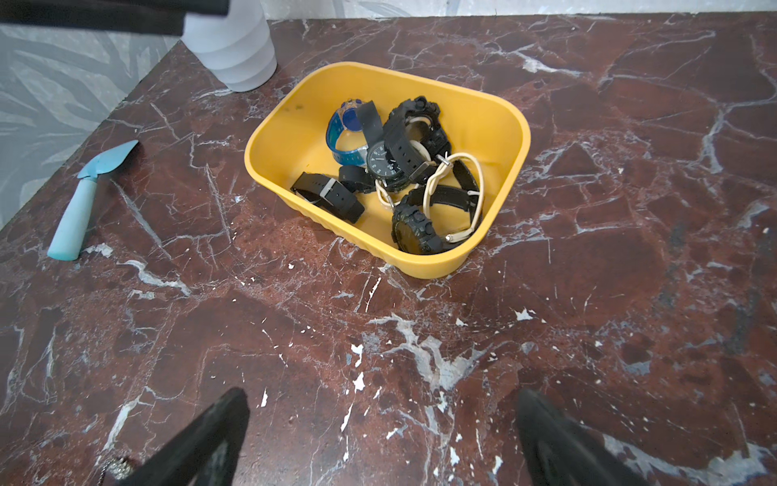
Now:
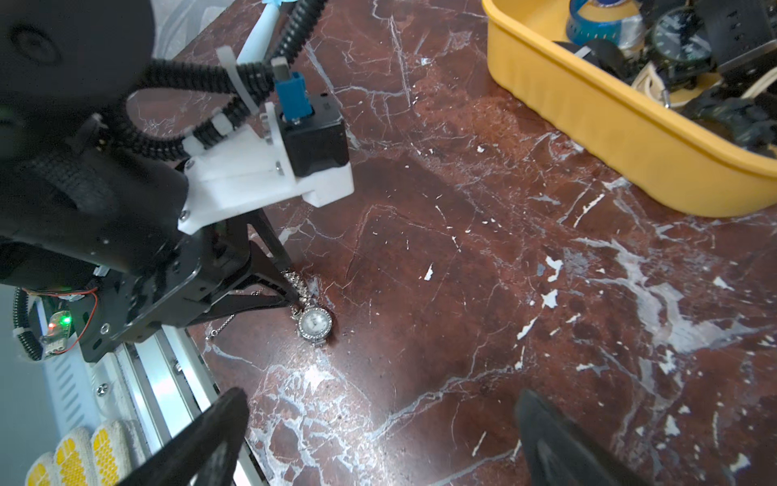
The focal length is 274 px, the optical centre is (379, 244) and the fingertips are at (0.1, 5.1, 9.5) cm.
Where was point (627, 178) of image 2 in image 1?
[389, 263]
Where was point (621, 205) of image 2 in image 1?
[393, 282]
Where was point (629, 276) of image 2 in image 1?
[407, 340]
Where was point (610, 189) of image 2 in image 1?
[383, 272]
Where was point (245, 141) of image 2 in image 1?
out of view
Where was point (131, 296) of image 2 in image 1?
out of view
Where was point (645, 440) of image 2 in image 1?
[440, 478]
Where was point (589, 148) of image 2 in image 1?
[360, 247]
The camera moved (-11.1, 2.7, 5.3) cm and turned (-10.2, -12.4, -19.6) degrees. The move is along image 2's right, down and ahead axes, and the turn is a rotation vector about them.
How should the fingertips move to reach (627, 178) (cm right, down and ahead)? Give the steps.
In image 1: (389, 263)
Lens distortion: small
Corrected for the turn = (389, 263) rotated by (10.2, 12.4, 19.6) degrees = (450, 227)
Disparity in x = 450 - 627 = -177 px
Pixels from centre = 450 - 379 = 71 px
Depth = (focal length × move right - pixels from centre × move ahead) / disparity = (274 × (-11.1) - 71 × 5.3) / (-177) = (-3041.4 - 376.3) / (-177) = -3417.7 / (-177) = 19.3 cm
Right of the camera ≈ 17.6 cm
Down from the camera ≈ -4.4 cm
From the fingertips = (right, down, depth) - fingertips = (17.6, -4.4, 19.3) - (0.1, 5.1, 9.5) = (17.5, -9.5, 9.8) cm
Would closing now pinch that exact spot? no
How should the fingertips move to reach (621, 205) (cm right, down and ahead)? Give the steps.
In image 1: (393, 282)
Lens distortion: small
Corrected for the turn = (393, 282) rotated by (10.2, 12.4, 19.6) degrees = (447, 247)
Disparity in x = 447 - 621 = -174 px
Pixels from centre = 447 - 379 = 68 px
Depth = (focal length × move right - pixels from centre × move ahead) / disparity = (274 × (-11.1) - 68 × 5.3) / (-174) = (-3041.4 - 360.4) / (-174) = -3401.8 / (-174) = 19.6 cm
Right of the camera = (x - centre x) × depth / focal length = (621 - 379) × 19.6 / 274 = 17.3 cm
Down from the camera = (y - centre y) × depth / focal length = (205 - 244) × 19.6 / 274 = -2.8 cm
From the fingertips = (right, down, depth) - fingertips = (17.3, -2.8, 19.6) - (0.1, 5.1, 9.5) = (17.2, -7.9, 10.1) cm
Would closing now pinch that exact spot? no
